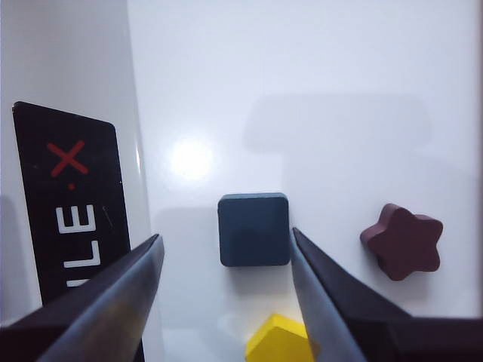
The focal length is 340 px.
1. If the left half of the photo were blacked out, could you still see the brown star block @ x=403, y=237? Answer in JSON.
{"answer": "yes"}
2. In a mirrored copy of this image, which would be further left, the navy-grey cube @ x=252, y=219 or the brown star block @ x=403, y=237? Answer in JSON.
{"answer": "the brown star block"}
